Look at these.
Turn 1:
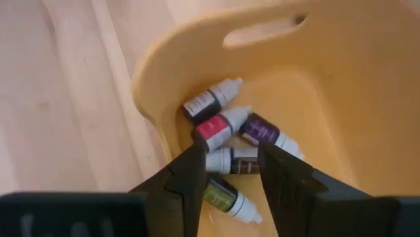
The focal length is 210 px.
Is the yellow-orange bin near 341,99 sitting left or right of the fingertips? right
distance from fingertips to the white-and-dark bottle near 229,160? 4.0 centimeters
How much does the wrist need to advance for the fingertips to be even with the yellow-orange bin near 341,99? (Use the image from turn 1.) 5.6 centimeters
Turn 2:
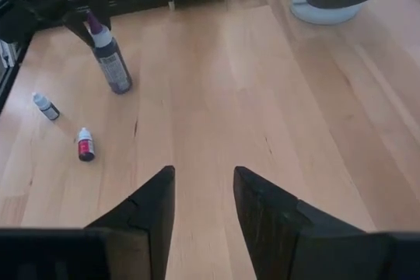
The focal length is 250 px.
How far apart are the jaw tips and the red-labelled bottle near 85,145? 25.3 centimeters
